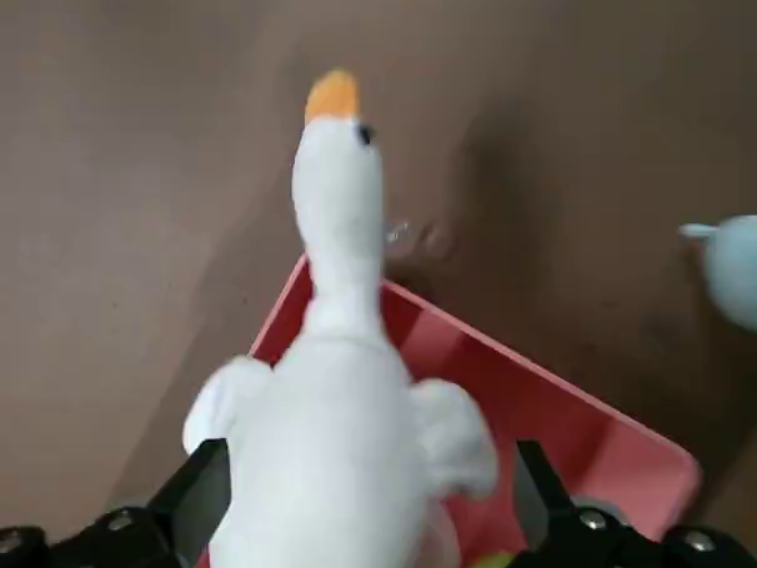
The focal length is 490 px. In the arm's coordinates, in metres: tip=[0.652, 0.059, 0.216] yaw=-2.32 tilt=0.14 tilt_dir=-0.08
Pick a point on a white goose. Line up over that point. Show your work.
White goose: at (331, 411)
Where the gripper would land: (392, 402)
Error right in the image ≈ -0.023 m
Error up in the image ≈ -0.001 m
Image right, in the arm's axes = (cos(yaw), sin(yaw)) = (cos(-2.32), sin(-2.32)) = (-0.681, -0.732)
Image up, in the arm's axes = (-sin(yaw), cos(yaw)) = (0.732, -0.681)
Move = error right × image right + error up × image up = -0.023 × (-0.681, -0.732) + (-0.001) × (0.732, -0.681) = (0.015, 0.018) m
Goal = tip + move = (0.652, 0.059) + (0.015, 0.018) = (0.667, 0.077) m
Distance to move = √(0.015² + 0.018²) = 0.023 m
Lined up to begin with (within 0.02 m)? 0.023 ≥ 0.02, so no
